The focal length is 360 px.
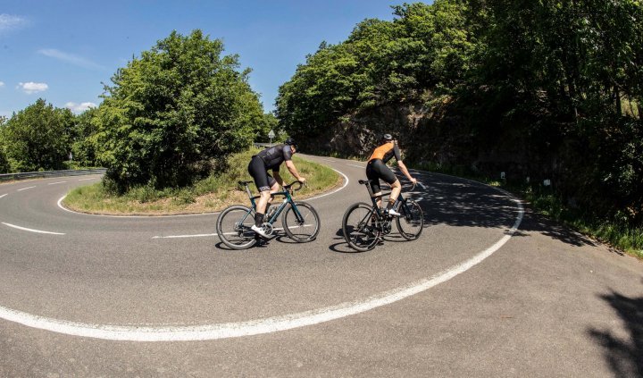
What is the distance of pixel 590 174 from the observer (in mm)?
11273

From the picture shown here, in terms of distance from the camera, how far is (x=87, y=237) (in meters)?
8.19

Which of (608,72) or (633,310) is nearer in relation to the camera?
(633,310)

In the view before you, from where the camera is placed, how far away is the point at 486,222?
9172 mm

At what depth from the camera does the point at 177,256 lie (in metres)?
6.22

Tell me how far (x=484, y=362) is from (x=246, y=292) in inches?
109

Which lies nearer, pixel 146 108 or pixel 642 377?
pixel 642 377

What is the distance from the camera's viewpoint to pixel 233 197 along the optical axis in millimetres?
14242

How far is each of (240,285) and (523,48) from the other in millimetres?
13972

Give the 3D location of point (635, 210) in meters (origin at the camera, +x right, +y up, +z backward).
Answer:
(7.97, -0.54, -9.24)

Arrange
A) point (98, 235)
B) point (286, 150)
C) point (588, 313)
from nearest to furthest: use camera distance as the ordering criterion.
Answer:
point (588, 313) < point (286, 150) < point (98, 235)

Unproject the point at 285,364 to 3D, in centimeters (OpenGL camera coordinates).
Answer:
(-31, -150, -313)

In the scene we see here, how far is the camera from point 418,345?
11.2 feet

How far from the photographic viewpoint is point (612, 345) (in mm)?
3588

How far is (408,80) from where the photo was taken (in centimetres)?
3206

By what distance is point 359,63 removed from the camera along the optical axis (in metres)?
40.9

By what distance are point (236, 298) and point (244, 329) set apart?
0.82 m

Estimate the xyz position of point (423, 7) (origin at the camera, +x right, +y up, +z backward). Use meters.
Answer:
(10.44, 18.51, -37.19)

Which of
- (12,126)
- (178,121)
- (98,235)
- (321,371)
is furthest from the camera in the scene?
(12,126)

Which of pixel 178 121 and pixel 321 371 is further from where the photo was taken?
pixel 178 121

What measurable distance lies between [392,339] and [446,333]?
56 cm

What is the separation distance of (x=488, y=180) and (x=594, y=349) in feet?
60.4

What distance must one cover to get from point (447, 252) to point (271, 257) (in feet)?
10.1
